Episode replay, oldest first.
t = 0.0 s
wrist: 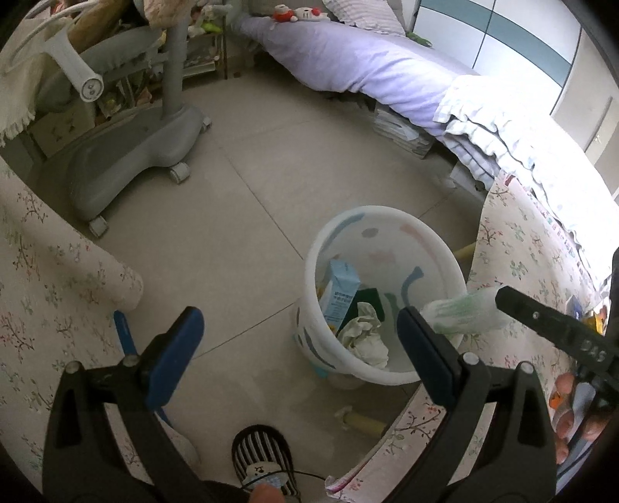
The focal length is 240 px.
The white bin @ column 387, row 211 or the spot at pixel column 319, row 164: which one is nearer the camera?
The white bin @ column 387, row 211.
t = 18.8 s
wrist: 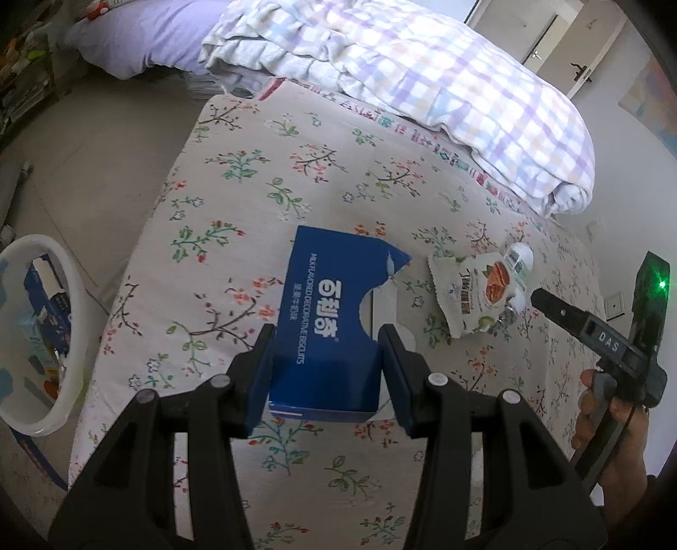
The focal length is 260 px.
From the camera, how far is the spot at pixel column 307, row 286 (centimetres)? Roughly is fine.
12 centimetres.
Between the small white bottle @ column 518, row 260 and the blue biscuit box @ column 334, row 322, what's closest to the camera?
The blue biscuit box.
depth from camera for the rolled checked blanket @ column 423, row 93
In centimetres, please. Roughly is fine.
25 centimetres.
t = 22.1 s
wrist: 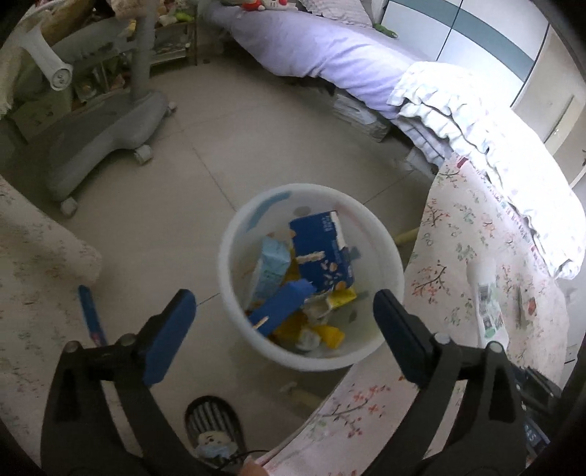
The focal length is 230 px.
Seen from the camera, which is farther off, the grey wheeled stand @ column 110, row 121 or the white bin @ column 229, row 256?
The grey wheeled stand.
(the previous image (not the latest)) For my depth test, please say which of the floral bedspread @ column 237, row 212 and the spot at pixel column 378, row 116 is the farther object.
The spot at pixel column 378, row 116.
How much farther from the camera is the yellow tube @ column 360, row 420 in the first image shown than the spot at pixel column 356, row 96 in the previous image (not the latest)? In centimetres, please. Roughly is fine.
4 centimetres.
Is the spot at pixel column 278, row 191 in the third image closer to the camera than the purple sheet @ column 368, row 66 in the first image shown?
Yes.
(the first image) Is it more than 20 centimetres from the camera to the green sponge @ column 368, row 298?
Yes.
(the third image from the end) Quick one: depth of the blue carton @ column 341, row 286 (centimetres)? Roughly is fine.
27 centimetres.
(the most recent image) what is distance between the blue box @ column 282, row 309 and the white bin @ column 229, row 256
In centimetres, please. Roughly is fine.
6 centimetres.
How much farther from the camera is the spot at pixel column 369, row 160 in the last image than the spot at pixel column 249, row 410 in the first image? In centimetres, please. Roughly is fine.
41 centimetres.
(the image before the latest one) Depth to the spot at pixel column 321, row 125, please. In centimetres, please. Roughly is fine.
25 centimetres.
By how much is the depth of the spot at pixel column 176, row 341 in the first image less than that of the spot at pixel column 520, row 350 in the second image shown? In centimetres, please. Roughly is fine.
14 centimetres.
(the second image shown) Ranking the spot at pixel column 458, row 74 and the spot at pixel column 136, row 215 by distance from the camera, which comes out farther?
The spot at pixel column 136, row 215.
